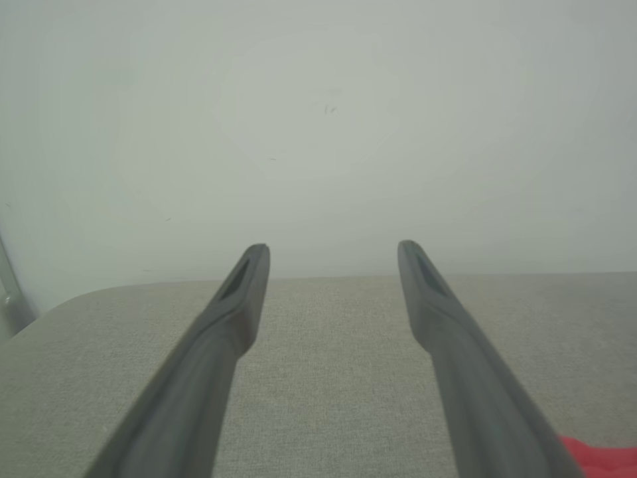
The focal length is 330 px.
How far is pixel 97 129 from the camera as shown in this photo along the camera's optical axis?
59.3 cm

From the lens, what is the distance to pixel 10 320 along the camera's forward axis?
709mm

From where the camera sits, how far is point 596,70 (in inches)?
21.03

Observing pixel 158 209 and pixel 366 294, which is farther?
pixel 158 209

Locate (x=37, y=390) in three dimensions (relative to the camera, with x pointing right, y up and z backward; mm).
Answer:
(-262, -141, -322)

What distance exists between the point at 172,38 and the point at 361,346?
1.813ft

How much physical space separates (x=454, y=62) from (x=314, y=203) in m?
0.355

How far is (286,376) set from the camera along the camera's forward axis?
0.315 m

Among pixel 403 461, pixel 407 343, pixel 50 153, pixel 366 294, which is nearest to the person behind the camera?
pixel 403 461

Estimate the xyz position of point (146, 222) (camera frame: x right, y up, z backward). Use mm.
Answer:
(-331, 34, -664)

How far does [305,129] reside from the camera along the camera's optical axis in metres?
0.585

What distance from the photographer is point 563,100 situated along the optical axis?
1.823 feet

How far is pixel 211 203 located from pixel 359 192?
0.930 ft

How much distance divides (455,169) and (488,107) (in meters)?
0.124

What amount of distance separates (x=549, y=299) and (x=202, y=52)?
651 millimetres

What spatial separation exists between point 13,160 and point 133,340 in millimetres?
492

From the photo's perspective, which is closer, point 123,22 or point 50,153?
point 123,22

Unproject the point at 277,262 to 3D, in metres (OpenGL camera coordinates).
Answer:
(-0.081, -0.047, -0.688)

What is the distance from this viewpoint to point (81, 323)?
16.73 inches

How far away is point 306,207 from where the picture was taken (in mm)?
642

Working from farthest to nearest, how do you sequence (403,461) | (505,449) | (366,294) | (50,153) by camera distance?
(50,153), (366,294), (403,461), (505,449)

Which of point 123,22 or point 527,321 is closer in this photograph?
point 527,321

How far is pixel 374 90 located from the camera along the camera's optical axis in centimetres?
55.7
